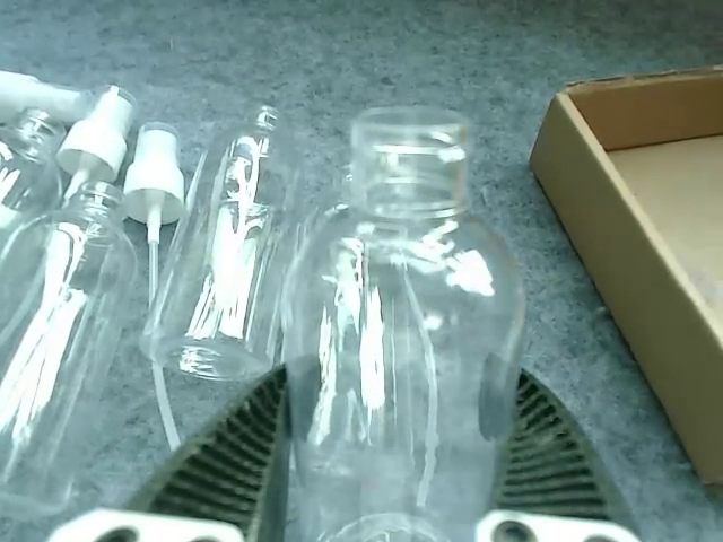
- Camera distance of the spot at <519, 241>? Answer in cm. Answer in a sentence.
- The spot at <519, 241> sits 22.1 cm from the camera.
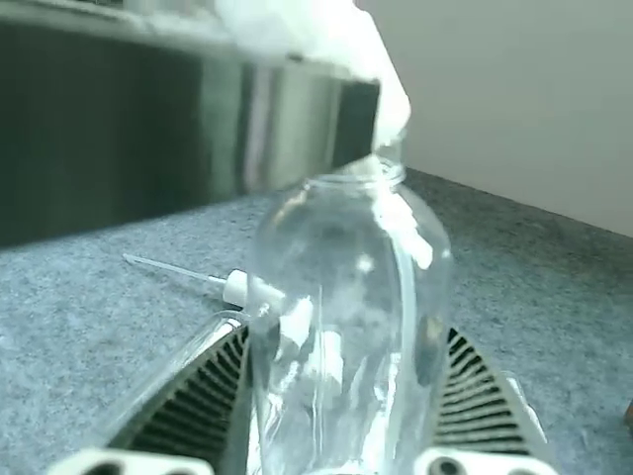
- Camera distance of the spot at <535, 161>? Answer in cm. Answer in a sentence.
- The spot at <535, 161> sits 43.5 cm from the camera.
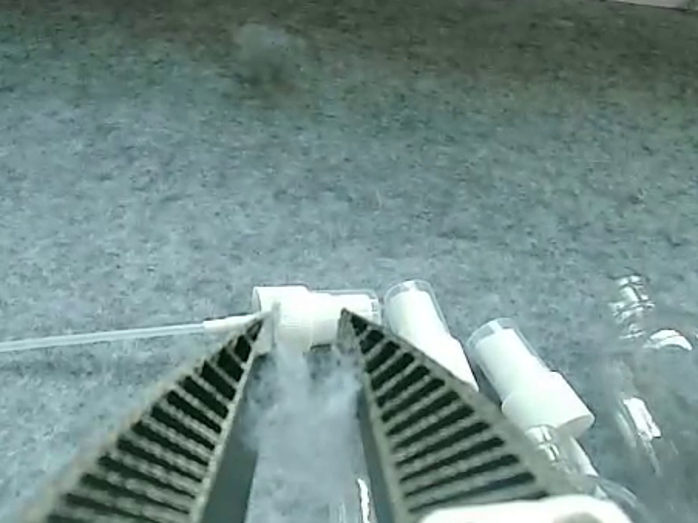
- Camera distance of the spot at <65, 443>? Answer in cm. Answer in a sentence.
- The spot at <65, 443> sits 20.8 cm from the camera.
